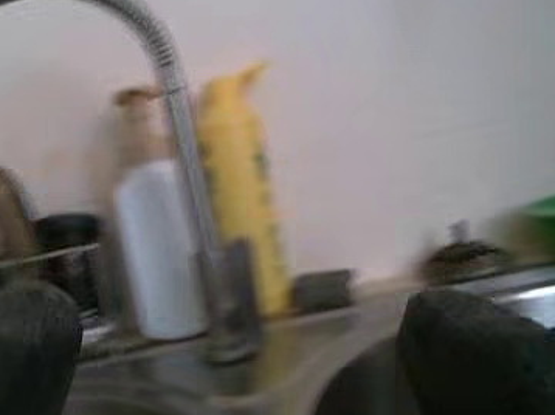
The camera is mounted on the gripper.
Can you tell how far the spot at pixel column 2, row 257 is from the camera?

0.428 m

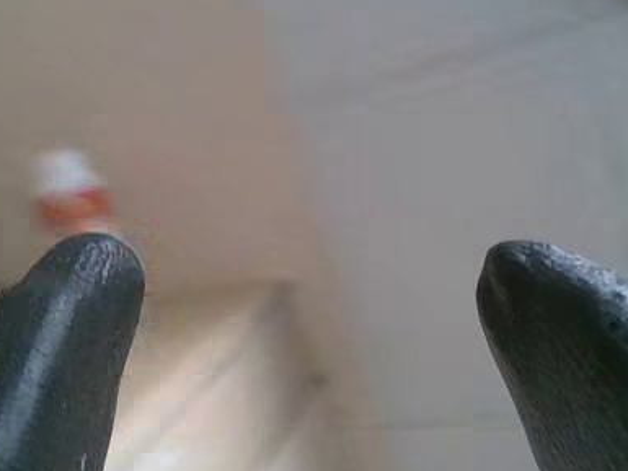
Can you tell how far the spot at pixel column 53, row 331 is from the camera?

0.069 m

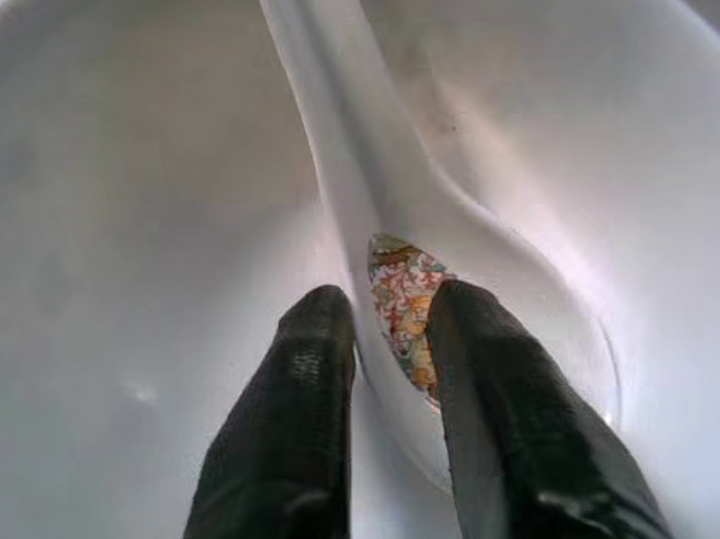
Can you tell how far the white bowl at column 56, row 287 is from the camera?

0.105 m

